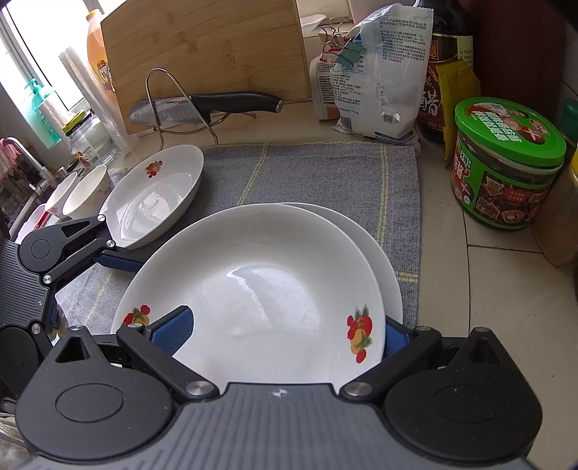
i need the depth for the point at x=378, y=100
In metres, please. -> 0.235 m.
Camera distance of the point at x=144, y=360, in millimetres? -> 64 mm.
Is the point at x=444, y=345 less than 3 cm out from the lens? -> No.
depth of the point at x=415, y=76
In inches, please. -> 7.4 in.
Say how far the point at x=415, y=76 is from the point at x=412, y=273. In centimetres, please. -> 18.2 cm.
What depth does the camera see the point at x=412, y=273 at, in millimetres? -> 181 mm.
